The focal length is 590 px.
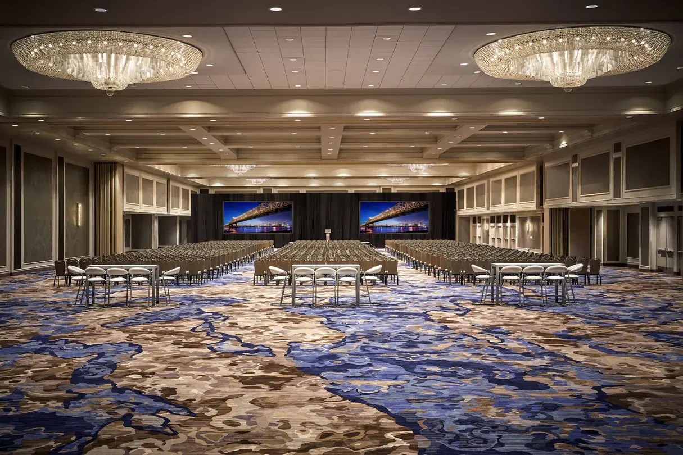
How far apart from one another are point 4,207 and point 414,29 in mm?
13915

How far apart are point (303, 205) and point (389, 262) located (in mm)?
26401

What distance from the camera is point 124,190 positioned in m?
25.3

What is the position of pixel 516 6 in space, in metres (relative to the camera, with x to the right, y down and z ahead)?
(1.95, -2.46, 6.55)

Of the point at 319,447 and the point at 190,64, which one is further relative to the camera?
the point at 190,64

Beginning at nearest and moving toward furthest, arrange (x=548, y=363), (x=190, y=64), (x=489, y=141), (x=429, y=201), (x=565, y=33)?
(x=548, y=363), (x=565, y=33), (x=190, y=64), (x=489, y=141), (x=429, y=201)

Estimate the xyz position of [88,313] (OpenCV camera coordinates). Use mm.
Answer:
(-4123, 1406, 9594)

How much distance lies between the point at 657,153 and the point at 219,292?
1266cm

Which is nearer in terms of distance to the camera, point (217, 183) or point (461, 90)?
point (461, 90)

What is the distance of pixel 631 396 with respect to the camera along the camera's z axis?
4.81 m

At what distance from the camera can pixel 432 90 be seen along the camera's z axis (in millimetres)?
14312

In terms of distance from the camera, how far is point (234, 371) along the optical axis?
565cm

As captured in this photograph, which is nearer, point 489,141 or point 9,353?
point 9,353

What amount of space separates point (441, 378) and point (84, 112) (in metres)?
12.3

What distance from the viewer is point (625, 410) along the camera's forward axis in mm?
4465

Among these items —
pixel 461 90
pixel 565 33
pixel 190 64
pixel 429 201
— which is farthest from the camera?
pixel 429 201

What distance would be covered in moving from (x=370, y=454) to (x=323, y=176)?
96.4 feet

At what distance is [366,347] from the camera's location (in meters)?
6.84

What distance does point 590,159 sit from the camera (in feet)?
67.6

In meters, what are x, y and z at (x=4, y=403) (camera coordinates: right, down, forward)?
(-2.65, 1.39, 4.64)

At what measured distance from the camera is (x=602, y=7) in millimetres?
6570

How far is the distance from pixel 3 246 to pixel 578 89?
16559mm

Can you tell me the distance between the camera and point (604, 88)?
46.2 feet
